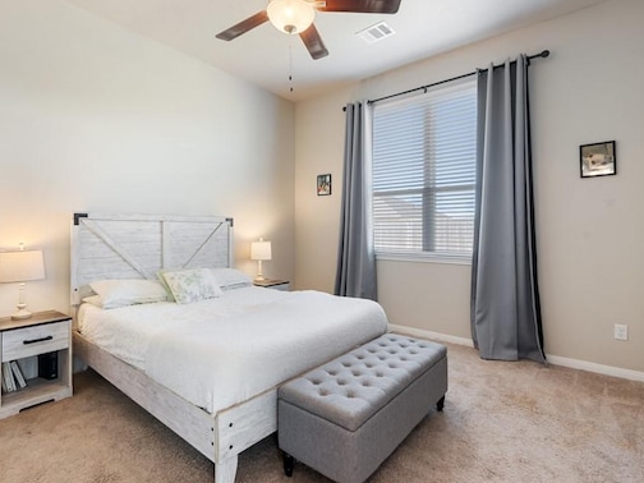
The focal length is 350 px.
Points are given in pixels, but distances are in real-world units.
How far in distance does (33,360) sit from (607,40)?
17.6 ft

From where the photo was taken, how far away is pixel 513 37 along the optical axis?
11.5ft

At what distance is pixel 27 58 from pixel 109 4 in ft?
2.62

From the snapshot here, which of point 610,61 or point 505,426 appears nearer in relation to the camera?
point 505,426

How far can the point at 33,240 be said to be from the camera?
8.80 ft

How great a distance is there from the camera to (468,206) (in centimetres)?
383

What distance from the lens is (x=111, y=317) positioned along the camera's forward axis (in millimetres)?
2382

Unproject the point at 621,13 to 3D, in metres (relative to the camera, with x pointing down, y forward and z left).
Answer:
(-1.86, 3.03, -2.44)

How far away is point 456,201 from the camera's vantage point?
389cm

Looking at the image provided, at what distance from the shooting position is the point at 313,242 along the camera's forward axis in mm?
5009

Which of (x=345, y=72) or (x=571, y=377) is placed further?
(x=345, y=72)

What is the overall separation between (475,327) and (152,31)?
427cm

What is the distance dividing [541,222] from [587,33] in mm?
1641

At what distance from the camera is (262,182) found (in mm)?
4690

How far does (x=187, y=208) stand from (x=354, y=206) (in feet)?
6.51

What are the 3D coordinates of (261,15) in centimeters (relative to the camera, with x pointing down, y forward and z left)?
(-139, 217, 38)

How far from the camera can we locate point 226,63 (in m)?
3.96

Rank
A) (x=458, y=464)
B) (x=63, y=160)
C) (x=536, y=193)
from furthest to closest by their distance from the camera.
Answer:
(x=536, y=193) → (x=63, y=160) → (x=458, y=464)

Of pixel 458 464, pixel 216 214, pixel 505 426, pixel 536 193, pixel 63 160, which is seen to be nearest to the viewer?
pixel 458 464

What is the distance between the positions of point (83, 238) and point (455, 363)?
11.5 ft

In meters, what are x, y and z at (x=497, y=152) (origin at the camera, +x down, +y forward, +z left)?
(-0.86, 3.50, -1.69)

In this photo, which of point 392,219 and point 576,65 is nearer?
point 576,65

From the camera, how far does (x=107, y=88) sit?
3.14 meters
